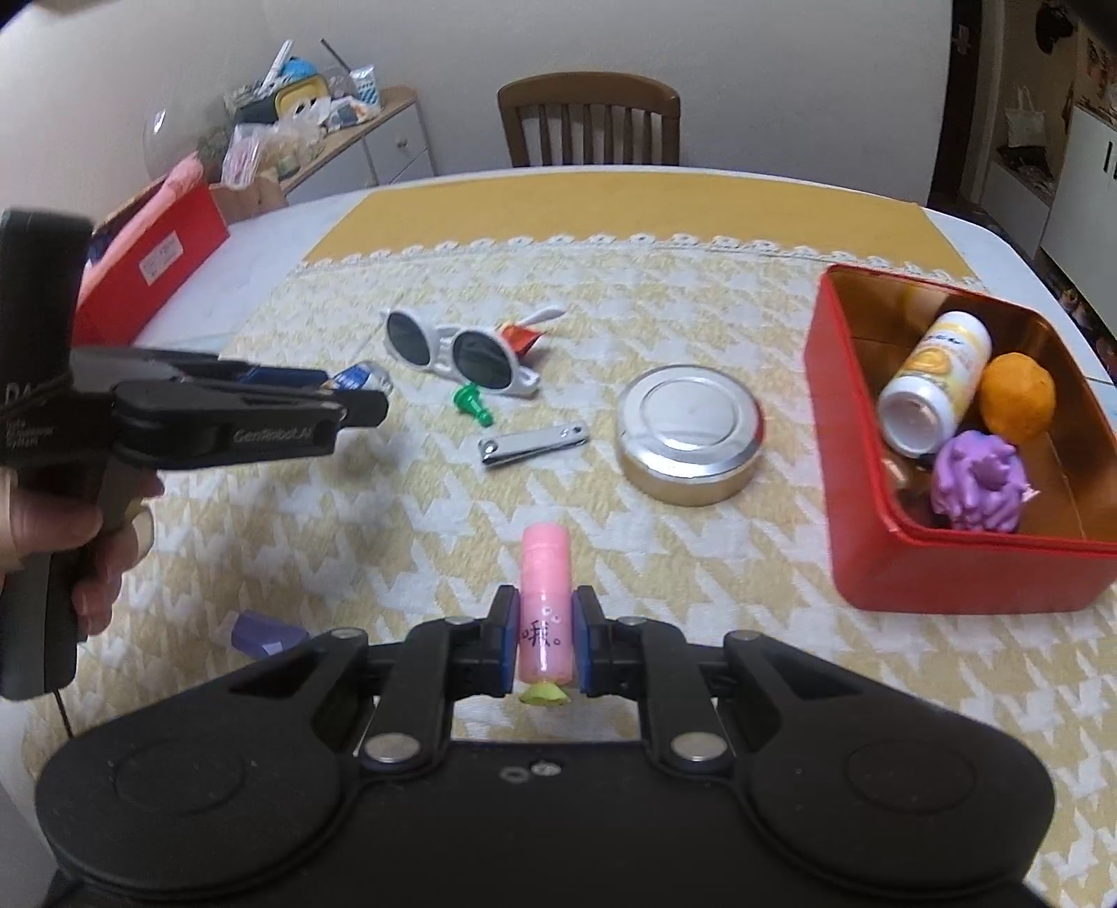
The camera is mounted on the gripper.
- Please work out how wide the round metal tin at (688, 434) is. In cm, please. Return JSON.
- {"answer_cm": 7.2}
- How much distance lies between the red tin box at (852, 489) and the nail clipper at (535, 444), point to point? In cm, please. Return JSON.
- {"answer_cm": 15.6}
- The round metal tin at (688, 434) from the pink tube at (543, 605), distance? In cm, please. Return JSON.
- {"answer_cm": 13.3}
- What distance separates the pink tube at (543, 605) from the camera? In cm, please. Return JSON.
- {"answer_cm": 13.6}
